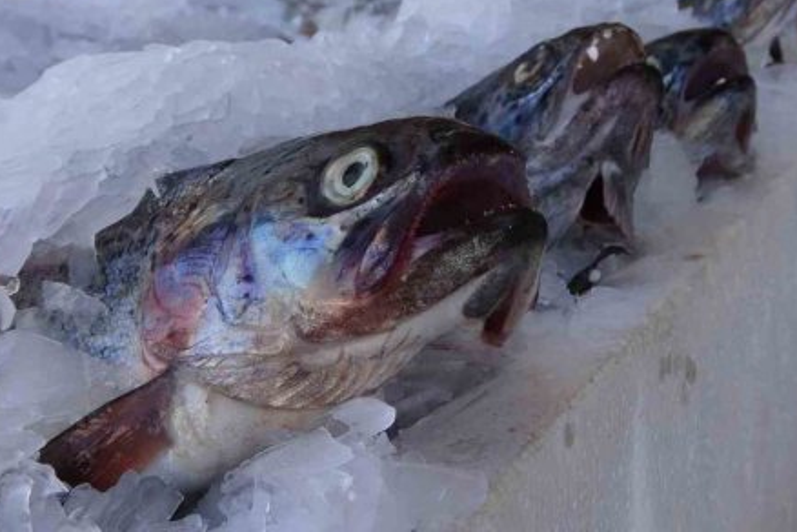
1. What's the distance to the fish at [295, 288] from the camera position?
17.3 inches
